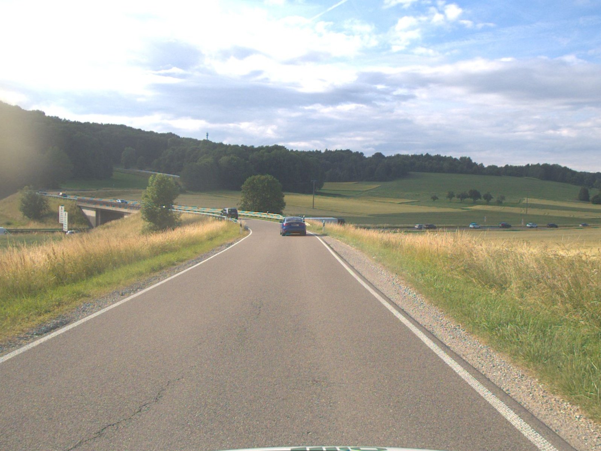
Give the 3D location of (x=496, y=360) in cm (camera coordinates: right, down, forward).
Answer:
(224, 147, 693)

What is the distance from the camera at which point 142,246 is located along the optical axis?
73.2ft

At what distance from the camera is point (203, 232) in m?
37.3

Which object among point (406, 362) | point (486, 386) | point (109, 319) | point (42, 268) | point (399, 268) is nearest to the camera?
point (486, 386)

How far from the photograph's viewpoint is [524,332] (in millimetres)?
7783

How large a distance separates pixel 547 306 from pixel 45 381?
730 cm

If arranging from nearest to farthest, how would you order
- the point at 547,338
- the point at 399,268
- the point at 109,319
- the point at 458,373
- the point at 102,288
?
1. the point at 458,373
2. the point at 547,338
3. the point at 109,319
4. the point at 102,288
5. the point at 399,268

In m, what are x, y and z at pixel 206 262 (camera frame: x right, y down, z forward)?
(-3.41, 1.27, 21.97)

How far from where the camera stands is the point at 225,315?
9816 mm

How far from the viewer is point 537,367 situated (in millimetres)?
6458

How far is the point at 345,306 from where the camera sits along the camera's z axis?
10.9 meters

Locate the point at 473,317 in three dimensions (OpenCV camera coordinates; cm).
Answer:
(270, 137, 945)

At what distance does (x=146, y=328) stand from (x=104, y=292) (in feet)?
15.0

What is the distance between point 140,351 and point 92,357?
22.4 inches

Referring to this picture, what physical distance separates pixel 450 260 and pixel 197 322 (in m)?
11.2

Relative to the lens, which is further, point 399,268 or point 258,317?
point 399,268

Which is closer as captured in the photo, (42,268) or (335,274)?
(42,268)

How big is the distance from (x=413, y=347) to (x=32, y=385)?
427cm

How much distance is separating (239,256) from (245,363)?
18.4m

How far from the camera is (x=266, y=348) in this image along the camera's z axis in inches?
287

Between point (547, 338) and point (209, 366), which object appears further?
point (547, 338)

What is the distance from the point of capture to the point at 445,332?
8.79 meters

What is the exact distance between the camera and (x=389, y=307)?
10808 mm
